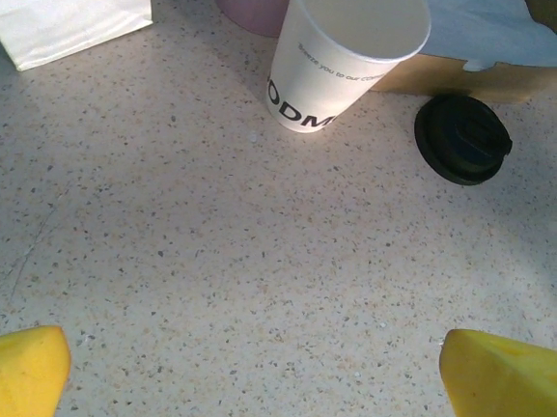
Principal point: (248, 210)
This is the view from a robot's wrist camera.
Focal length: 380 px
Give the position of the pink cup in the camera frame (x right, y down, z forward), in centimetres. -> [0.6, -16.9, 30.5]
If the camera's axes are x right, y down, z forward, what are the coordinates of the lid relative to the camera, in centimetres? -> [18.7, -6.0, 32.4]
